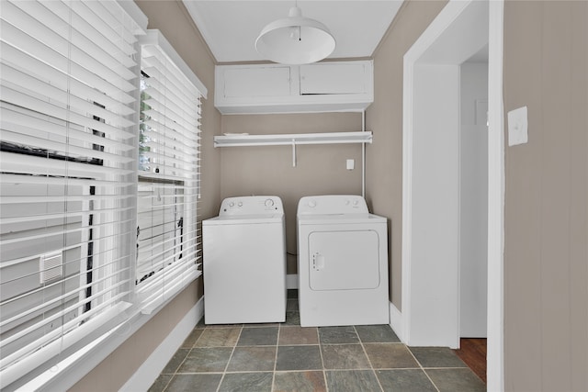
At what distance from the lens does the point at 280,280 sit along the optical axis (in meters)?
2.34

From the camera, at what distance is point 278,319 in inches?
92.7

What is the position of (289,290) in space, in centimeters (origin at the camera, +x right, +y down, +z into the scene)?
(-5, 103, 319)

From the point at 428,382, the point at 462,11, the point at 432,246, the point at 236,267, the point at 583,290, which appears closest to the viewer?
the point at 583,290

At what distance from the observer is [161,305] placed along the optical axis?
1.62m

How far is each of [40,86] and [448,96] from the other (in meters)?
2.15

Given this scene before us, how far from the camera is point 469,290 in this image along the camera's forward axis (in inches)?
83.5

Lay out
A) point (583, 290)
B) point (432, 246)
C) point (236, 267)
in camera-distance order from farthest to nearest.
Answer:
point (236, 267), point (432, 246), point (583, 290)

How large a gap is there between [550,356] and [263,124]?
288 cm

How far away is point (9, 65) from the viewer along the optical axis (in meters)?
0.84

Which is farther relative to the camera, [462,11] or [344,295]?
[344,295]

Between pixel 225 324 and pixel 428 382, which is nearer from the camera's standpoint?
pixel 428 382

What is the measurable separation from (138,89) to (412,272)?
1.96 metres

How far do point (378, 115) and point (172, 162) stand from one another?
1851mm

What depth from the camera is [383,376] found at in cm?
169

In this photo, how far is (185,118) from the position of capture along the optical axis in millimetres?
2086

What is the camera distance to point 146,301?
1.51 m

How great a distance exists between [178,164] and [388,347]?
6.37 feet

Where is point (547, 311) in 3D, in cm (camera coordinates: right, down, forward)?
(78, 36, 90)

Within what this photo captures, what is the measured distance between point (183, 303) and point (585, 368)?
209 cm

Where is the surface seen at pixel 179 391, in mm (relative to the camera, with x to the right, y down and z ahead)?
(-612, 1047, 1564)

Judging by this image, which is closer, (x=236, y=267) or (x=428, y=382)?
(x=428, y=382)

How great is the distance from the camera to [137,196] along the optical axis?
55.8 inches
